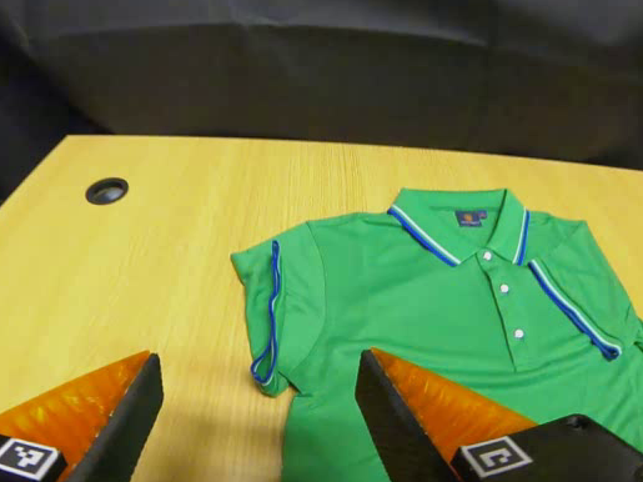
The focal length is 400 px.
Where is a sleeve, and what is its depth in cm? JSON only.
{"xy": [276, 266], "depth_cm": 33.2}
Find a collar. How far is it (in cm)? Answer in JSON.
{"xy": [415, 204], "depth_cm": 40.1}
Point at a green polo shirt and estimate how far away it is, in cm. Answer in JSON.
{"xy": [465, 281], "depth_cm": 32.1}
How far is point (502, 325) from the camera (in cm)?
27.7
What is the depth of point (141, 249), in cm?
36.8
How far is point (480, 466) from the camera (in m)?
0.060
